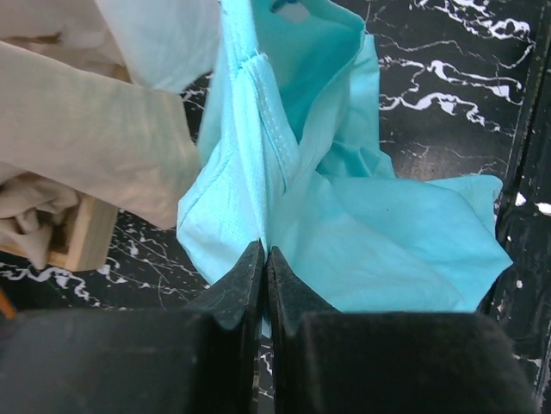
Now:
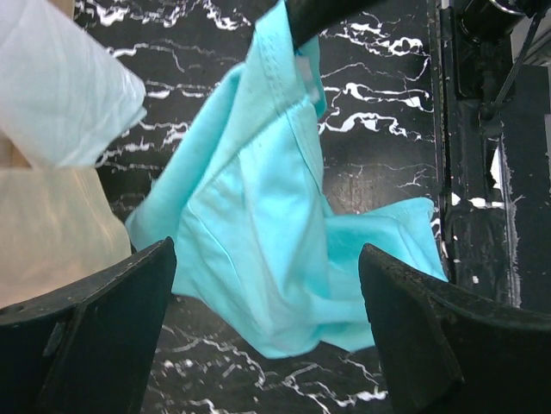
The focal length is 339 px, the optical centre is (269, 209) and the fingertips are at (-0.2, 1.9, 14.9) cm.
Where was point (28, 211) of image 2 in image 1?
[128, 117]
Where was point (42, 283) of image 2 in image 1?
[129, 180]
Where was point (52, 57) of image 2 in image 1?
out of view
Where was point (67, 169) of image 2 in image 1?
[160, 92]
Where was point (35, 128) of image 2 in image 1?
[143, 51]
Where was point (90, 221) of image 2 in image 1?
[172, 139]
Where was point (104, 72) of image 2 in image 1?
[206, 13]
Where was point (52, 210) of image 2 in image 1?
[145, 121]
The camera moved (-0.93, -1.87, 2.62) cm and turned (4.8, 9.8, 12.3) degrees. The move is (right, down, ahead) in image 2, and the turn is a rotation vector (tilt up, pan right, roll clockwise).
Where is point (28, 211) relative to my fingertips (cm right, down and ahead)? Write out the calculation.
Match in image 1: (128, 117)
Lens distortion: small
Without the rotation = (128, 117) rotated by (-4.8, -9.8, -12.3) degrees = (42, 180)
Shift in y = 180 - 211 = -31 px
Pixels from centre = 180 - 209 = -29 px
Depth = (focal length * move down - pixels from centre * move ahead) / shift = (339 * (-1.87) - (-29) * 2.62) / (-31) = (-633.93 - (-75.98)) / (-31) = -557.95 / (-31) = 18.0 cm
Right of the camera ~ -13.0 cm
Down from the camera ~ 0.1 cm
Offset = (right, down, depth) - fingertips = (-13.0, 0.1, 18.0) - (-0.2, 1.9, 14.9) = (-12.8, -1.8, 3.1) cm
Would the fingertips close on that exact spot? no
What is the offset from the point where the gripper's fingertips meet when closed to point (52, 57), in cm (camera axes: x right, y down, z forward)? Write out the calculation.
Match in image 1: out of view, so can't triangulate
Depth ~ 18.0 cm
Right of the camera ~ -11.7 cm
Down from the camera ~ -8.2 cm
Offset = (right, down, depth) - fingertips = (-11.7, -8.2, 18.0) - (-0.2, 1.9, 14.9) = (-11.5, -10.1, 3.1) cm
Would the fingertips close on that exact spot? no
